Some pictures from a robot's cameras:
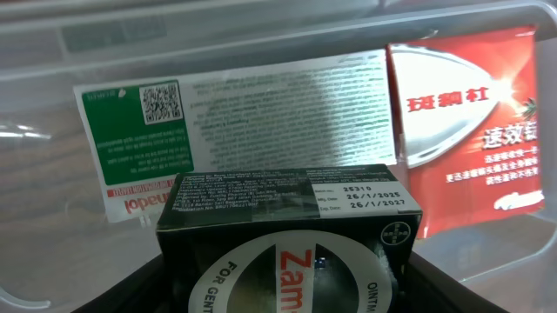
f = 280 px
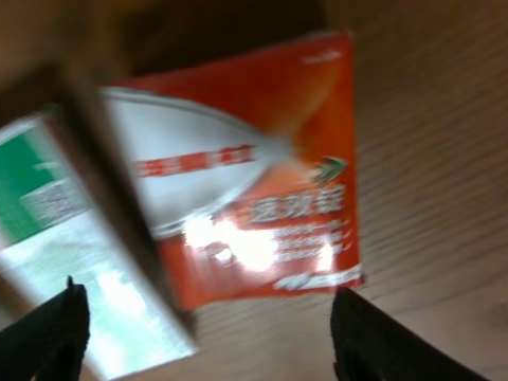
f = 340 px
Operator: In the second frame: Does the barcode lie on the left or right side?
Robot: left
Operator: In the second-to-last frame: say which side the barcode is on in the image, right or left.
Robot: left
